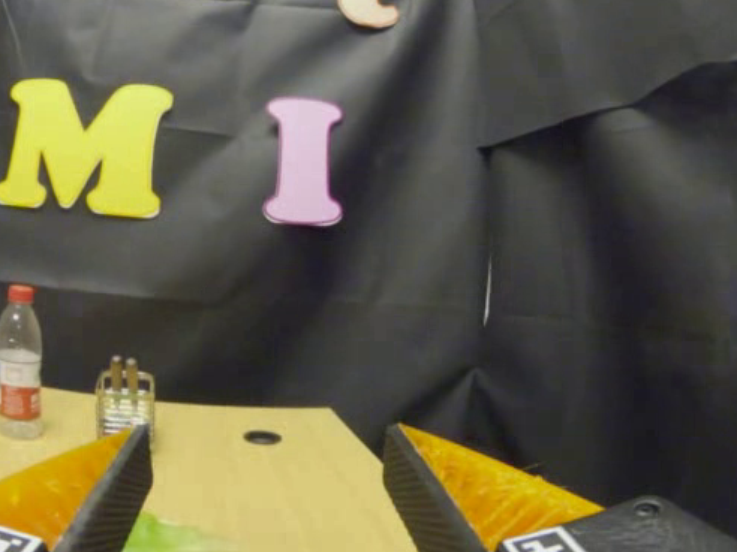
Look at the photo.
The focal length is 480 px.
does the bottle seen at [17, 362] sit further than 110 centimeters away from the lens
no
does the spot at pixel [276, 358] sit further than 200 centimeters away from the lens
no
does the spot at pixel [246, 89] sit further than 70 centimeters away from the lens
yes
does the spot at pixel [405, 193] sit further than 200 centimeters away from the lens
no
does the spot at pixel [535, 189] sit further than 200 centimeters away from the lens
no
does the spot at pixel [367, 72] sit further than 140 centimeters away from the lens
no
